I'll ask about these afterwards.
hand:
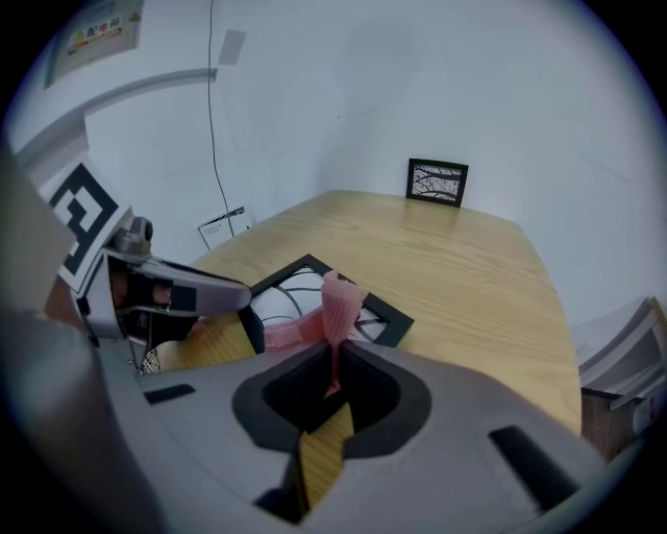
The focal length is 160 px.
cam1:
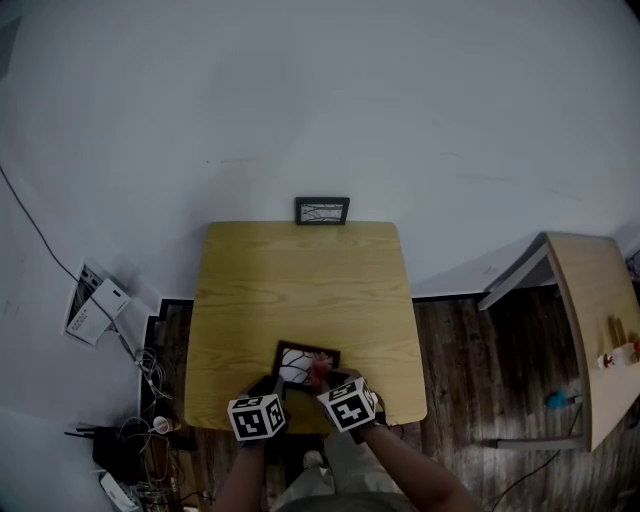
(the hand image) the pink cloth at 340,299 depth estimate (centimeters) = 10.7
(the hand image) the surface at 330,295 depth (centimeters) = 10.7
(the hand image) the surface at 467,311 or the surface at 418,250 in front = surface at 467,311
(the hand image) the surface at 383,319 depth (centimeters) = 13.1
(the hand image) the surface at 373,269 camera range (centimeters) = 19.6
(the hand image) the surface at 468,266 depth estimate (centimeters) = 17.7
